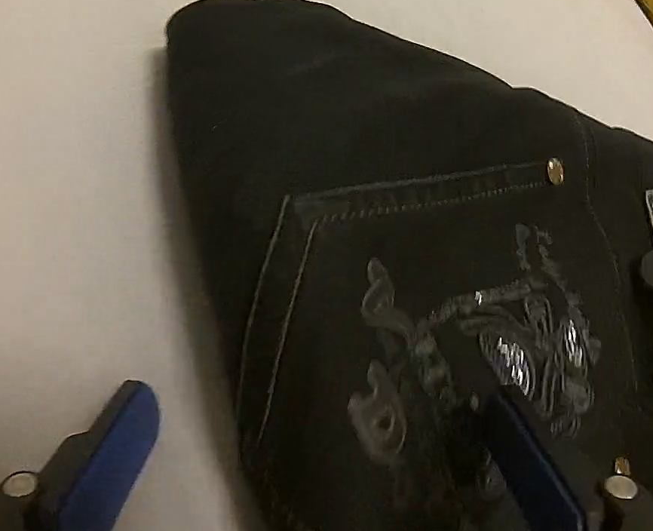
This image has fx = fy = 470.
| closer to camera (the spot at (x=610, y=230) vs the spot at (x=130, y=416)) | the spot at (x=130, y=416) |
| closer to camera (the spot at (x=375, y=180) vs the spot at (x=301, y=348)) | the spot at (x=301, y=348) |
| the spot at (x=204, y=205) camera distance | 12.6 cm |
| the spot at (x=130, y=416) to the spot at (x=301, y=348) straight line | 4.5 cm |
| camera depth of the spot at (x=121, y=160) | 13.2 cm |
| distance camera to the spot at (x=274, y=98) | 13.4 cm |
